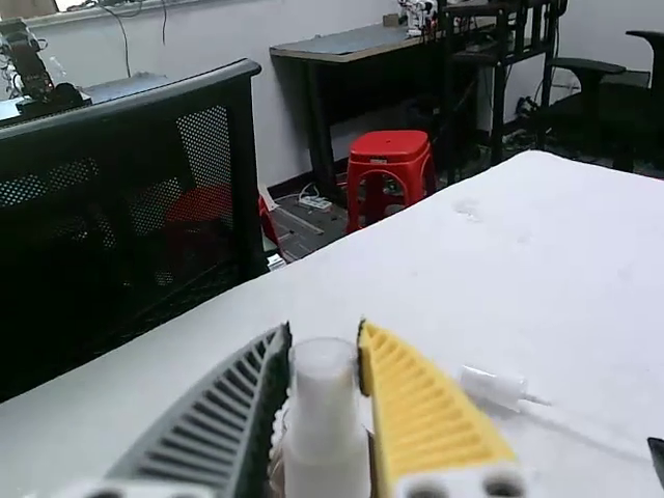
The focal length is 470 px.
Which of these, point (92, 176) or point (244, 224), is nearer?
point (92, 176)

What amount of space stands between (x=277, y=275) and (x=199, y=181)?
0.154 metres

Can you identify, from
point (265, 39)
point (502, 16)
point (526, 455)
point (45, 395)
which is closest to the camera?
point (526, 455)

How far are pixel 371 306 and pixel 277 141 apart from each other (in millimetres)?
2170

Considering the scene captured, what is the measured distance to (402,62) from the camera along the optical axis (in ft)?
8.095

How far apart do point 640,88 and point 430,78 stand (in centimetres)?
114.3

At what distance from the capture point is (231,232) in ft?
2.199

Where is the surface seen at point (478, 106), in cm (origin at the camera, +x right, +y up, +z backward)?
(74.8, 74.2, -241.6)

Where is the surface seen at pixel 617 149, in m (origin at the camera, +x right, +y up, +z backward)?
(0.944, 0.334, -1.559)

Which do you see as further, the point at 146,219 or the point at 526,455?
the point at 146,219

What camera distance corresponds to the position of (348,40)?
214.5cm

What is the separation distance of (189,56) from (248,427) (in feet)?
7.483

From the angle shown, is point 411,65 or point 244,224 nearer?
point 244,224

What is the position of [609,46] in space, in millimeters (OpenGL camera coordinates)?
(1304, 965, -2211)

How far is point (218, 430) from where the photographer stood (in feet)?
0.294

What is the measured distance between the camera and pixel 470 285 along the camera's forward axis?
0.450m

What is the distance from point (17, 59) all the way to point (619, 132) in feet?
5.437

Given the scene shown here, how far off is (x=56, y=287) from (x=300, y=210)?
1.946m

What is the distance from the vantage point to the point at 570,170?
2.186 feet

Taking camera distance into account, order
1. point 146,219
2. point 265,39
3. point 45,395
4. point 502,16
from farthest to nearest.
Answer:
point 265,39 > point 502,16 > point 146,219 > point 45,395

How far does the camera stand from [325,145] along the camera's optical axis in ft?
7.895

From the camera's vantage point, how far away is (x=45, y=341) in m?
0.556

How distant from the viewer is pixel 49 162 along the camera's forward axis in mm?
404
